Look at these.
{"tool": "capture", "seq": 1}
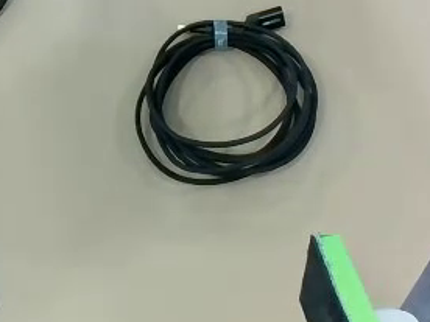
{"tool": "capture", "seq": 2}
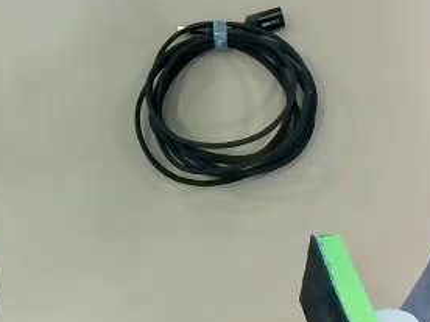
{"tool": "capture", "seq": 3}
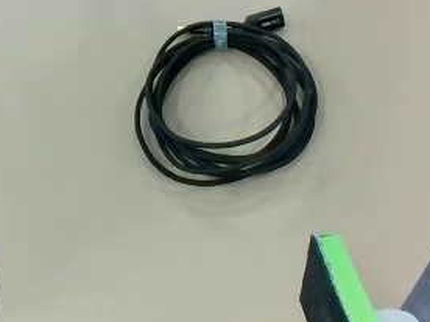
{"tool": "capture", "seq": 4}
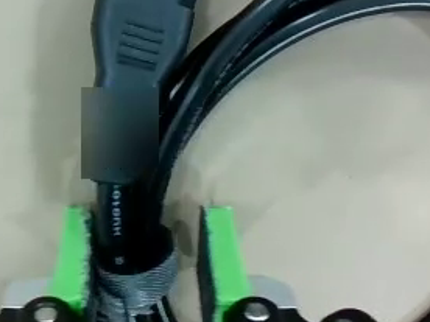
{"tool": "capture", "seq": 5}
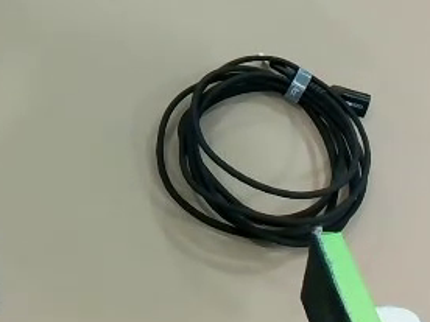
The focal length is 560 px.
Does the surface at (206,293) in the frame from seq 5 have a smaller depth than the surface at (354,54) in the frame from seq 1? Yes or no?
yes
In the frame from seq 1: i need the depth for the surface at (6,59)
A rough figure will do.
0.47 m
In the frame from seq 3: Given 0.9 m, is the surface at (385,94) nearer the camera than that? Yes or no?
yes
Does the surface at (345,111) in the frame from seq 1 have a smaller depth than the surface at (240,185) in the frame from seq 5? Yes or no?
no
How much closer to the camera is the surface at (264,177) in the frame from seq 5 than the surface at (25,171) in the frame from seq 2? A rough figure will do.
0.06 m
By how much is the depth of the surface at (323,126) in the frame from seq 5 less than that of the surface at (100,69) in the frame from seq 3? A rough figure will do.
0.06 m
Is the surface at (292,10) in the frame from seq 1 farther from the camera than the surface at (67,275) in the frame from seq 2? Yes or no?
yes
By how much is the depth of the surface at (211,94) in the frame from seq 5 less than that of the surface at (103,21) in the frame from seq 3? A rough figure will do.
0.10 m
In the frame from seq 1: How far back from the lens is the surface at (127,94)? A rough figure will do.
0.46 m
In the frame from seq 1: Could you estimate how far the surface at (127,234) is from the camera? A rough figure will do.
0.42 m
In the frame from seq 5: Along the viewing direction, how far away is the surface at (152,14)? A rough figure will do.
0.42 m
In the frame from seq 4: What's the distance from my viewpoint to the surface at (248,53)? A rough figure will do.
0.14 m
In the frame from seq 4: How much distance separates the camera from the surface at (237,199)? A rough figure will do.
0.16 m
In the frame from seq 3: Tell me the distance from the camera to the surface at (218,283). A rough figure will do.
0.41 m
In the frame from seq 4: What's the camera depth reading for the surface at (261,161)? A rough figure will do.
0.16 m
